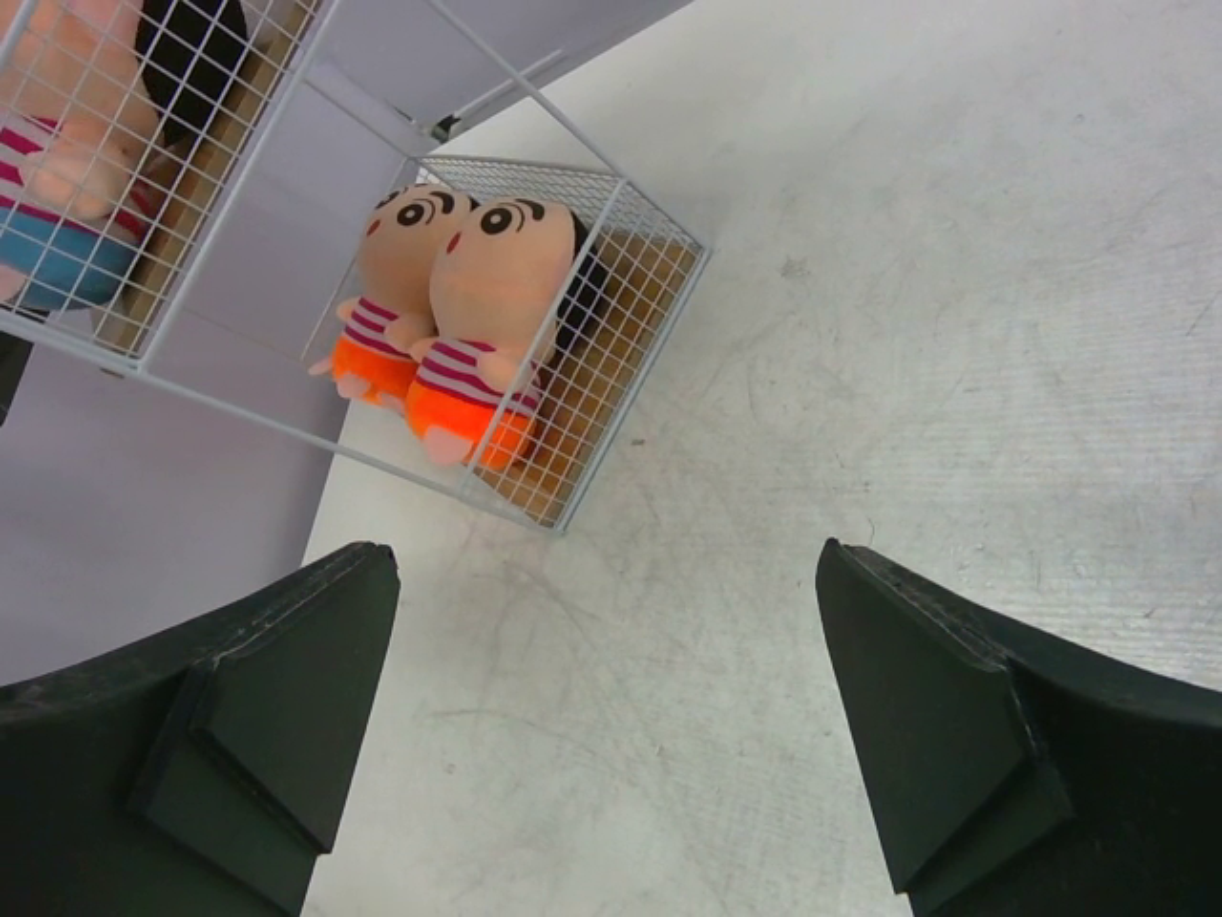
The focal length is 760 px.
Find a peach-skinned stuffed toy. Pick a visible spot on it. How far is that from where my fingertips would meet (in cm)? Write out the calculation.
Where the fingertips would meet: at (592, 551), depth ≈ 14.9 cm
Peach-skinned stuffed toy: at (413, 220), depth ≈ 53.3 cm
Ahead = object depth - fingertip depth = 53.3 - 14.9 = 38.4 cm
Right of the fingertips ≈ -13.5 cm
Down from the fingertips ≈ -18.6 cm
Total distance = sqrt(ahead^2 + right^2 + down^2) = sqrt(38.4^2 + (-13.5)^2 + (-18.6)^2) = 44.8 cm
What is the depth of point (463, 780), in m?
0.45
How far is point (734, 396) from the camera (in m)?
0.40
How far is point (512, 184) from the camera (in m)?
0.54
